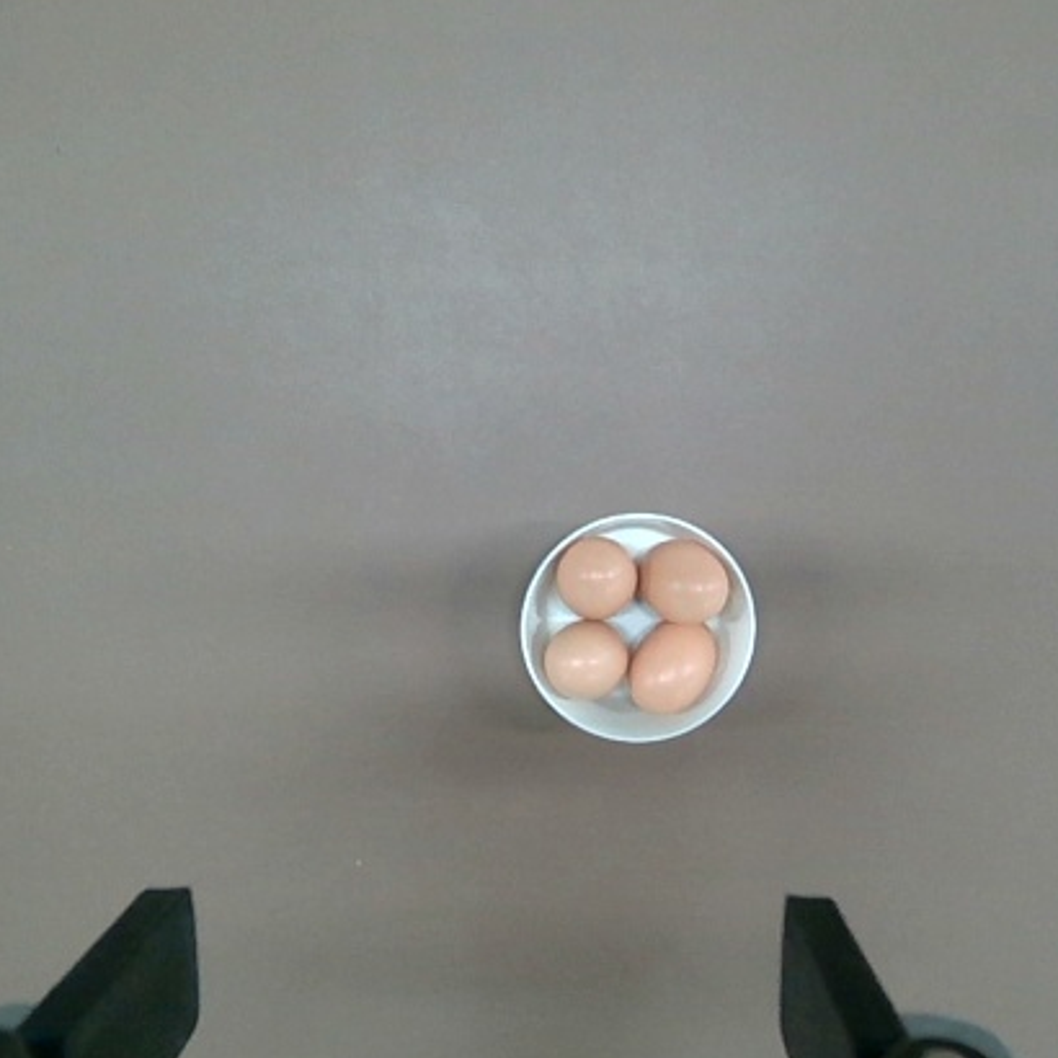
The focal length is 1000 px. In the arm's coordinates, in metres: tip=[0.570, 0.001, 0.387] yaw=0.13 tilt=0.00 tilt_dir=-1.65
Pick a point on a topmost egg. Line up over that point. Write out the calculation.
Topmost egg: pixel (594, 568)
Going straight down, the gripper lands at: (536, 587)
Error right in the picture: about 0.029 m
Error up in the picture: about 0.011 m
Picture right, in the arm's axes = (cos(yaw), sin(yaw)) = (cos(0.13), sin(0.13)) = (0.992, 0.130)
Picture up, in the arm's axes = (-sin(yaw), cos(yaw)) = (-0.130, 0.992)
Move = error right * picture right + error up * picture up = 0.029 * (0.992, 0.130) + 0.011 * (-0.130, 0.992) = (0.027, 0.015) m
Target = tip + move = (0.570, 0.001) + (0.027, 0.015) = (0.597, 0.016) m
Length of the move = sqrt(0.027^2 + 0.015^2) = 0.031 m
Already lined up (within 0.02 m)? 0.031 >= 0.02, so no
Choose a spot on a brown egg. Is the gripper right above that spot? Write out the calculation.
Brown egg: pixel (674, 664)
Going straight down, the gripper lands at: (536, 587)
Error right in the picture: about 0.070 m
Error up in the picture: about -0.038 m
Picture right, in the arm's axes = (cos(yaw), sin(yaw)) = (cos(0.13), sin(0.13)) = (0.992, 0.130)
Picture up, in the arm's axes = (-sin(yaw), cos(yaw)) = (-0.130, 0.992)
Move = error right * picture right + error up * picture up = 0.070 * (0.992, 0.130) + (-0.038) * (-0.130, 0.992) = (0.074, -0.029) m
Target = tip + move = (0.570, 0.001) + (0.074, -0.029) = (0.644, -0.028) m
Length of the move = sqrt(0.074^2 + (-0.029)^2) = 0.079 m
Lined up (within 0.02 m)? 0.079 >= 0.02, so no
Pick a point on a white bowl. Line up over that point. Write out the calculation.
White bowl: pixel (618, 718)
Going straight down, the gripper lands at: (536, 587)
Error right in the picture: about 0.041 m
Error up in the picture: about -0.071 m
Picture right, in the arm's axes = (cos(yaw), sin(yaw)) = (cos(0.13), sin(0.13)) = (0.992, 0.130)
Picture up, in the arm's axes = (-sin(yaw), cos(yaw)) = (-0.130, 0.992)
Move = error right * picture right + error up * picture up = 0.041 * (0.992, 0.130) + (-0.071) * (-0.130, 0.992) = (0.050, -0.065) m
Target = tip + move = (0.570, 0.001) + (0.050, -0.065) = (0.620, -0.064) m
Length of the move = sqrt(0.050^2 + (-0.065)^2) = 0.082 m
Already lined up (within 0.02 m)? 0.082 >= 0.02, so no
